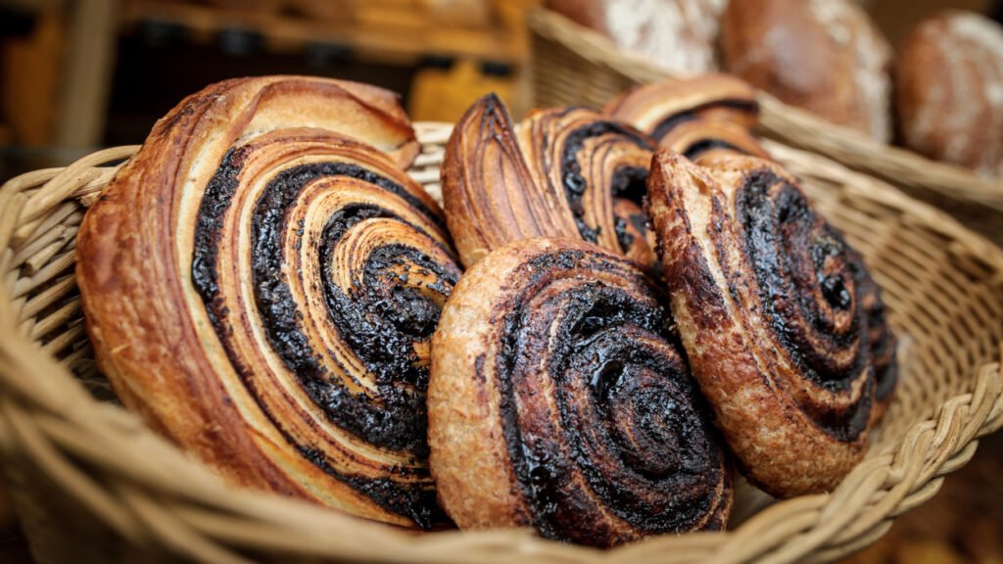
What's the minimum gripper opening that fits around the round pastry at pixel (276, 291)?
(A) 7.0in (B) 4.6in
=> B
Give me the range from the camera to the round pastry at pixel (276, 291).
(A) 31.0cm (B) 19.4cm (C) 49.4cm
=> A
